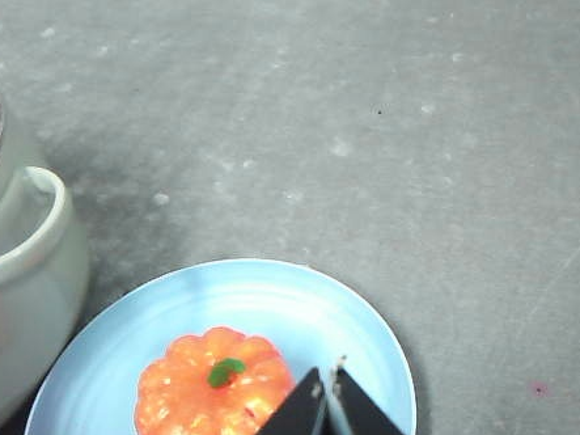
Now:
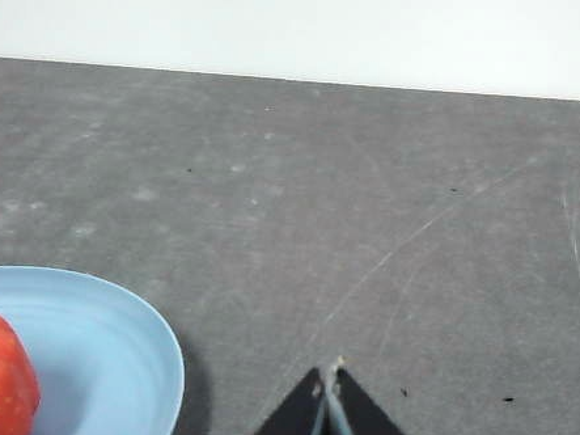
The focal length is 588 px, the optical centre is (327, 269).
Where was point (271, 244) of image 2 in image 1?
[470, 215]
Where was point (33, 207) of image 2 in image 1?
[245, 166]
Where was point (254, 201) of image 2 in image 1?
[448, 155]
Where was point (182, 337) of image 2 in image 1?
[397, 329]
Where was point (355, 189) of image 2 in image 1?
[555, 136]
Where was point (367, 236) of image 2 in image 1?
[570, 205]
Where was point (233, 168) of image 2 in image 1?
[423, 108]
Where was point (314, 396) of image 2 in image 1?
on the gripper
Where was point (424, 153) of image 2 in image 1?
out of view
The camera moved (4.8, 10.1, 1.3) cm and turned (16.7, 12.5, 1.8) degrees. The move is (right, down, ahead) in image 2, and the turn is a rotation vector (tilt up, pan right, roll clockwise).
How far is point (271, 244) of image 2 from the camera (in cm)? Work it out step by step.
In image 1: (470, 215)
Lens distortion: small
Without the rotation = (470, 215) rotated by (-16.7, -12.5, -1.8) degrees = (340, 385)
Parallax in y = 385 - 244 = 141 px
Pixels from centre = 385 - 269 = 116 px
Depth = (focal length * move down - pixels from centre * move ahead) / parallax = (588 * 10.1 - 116 * 1.3) / 141 = (5938.8 - 150.8) / 141 = 5788 / 141 = 41.0 cm
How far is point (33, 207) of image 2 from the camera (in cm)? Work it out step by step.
In image 1: (245, 166)
Lens distortion: small
Without the rotation = (245, 166) rotated by (-16.7, -12.5, -1.8) degrees = (108, 343)
Parallax in y = 343 - 207 = 136 px
Pixels from centre = 343 - 269 = 74 px
Depth = (focal length * move down - pixels from centre * move ahead) / parallax = (588 * 10.1 - 74 * 1.3) / 136 = (5938.8 - 96.2) / 136 = 5842.6 / 136 = 43.0 cm
